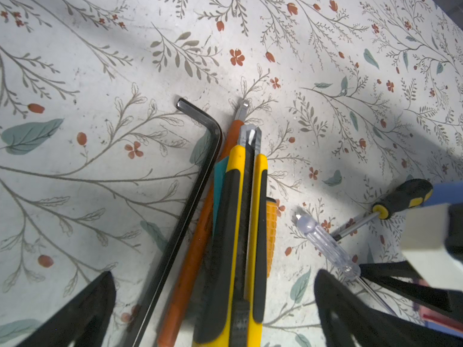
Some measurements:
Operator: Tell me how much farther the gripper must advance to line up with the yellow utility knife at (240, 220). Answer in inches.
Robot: Approx. 1.6 in.
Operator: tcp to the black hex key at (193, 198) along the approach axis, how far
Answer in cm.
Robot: Approx. 6.6 cm.
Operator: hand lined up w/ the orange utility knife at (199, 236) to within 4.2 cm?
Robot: Yep.
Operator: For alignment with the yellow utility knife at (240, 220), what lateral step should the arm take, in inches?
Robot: Right by 0.7 in.
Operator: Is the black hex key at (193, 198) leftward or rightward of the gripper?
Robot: Left.
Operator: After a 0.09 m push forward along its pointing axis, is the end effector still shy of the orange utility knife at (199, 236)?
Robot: Nope.
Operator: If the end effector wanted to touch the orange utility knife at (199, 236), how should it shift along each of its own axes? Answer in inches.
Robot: Left by 0.4 in, then down by 0.9 in, then forward by 2.0 in.
